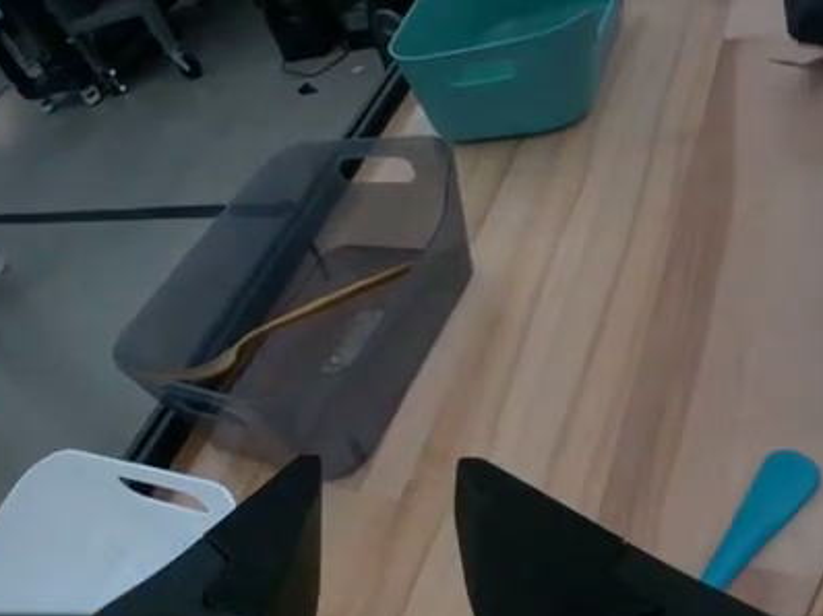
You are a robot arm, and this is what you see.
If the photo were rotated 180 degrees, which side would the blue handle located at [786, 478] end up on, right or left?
Left.
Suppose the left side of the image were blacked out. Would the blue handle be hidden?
No.
